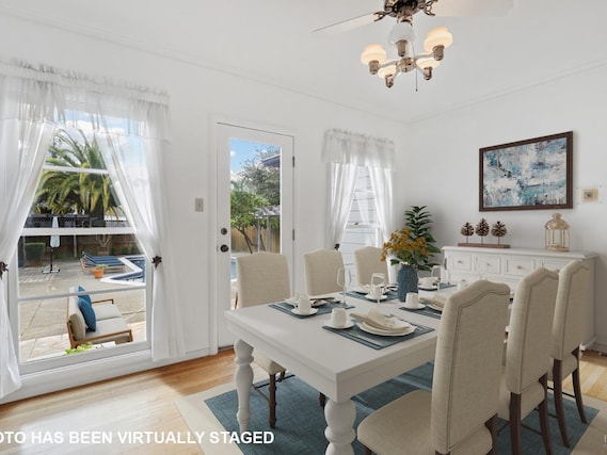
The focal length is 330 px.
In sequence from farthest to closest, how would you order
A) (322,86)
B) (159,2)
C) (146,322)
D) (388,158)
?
(388,158) → (322,86) → (146,322) → (159,2)

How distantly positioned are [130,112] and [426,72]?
225 centimetres

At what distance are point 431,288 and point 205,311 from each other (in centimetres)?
202

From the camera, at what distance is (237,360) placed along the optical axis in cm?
190

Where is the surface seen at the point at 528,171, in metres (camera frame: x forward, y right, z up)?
(3.66, 2.45, 0.61)

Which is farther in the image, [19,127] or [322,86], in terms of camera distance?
[322,86]

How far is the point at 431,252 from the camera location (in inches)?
174

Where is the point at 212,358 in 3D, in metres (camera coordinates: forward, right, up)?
(3.08, -0.84, -1.22)

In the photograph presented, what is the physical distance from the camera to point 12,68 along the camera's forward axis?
2.26 m

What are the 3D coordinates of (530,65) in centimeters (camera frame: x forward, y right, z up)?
(321, 217, 155)

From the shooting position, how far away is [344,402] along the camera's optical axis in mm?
1249

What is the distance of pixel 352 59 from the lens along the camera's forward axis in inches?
122

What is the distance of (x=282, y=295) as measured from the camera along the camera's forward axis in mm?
2442

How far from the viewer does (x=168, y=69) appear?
292 cm

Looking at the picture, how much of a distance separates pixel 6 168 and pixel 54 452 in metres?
1.82

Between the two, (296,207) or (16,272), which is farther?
(296,207)

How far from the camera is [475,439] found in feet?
4.15

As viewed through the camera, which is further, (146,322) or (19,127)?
(146,322)

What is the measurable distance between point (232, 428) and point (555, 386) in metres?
1.87

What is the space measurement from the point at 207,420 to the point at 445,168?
397 cm

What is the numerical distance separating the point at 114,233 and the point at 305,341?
6.86ft

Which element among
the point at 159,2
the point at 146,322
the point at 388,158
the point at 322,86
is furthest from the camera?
the point at 388,158

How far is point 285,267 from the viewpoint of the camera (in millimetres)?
2497
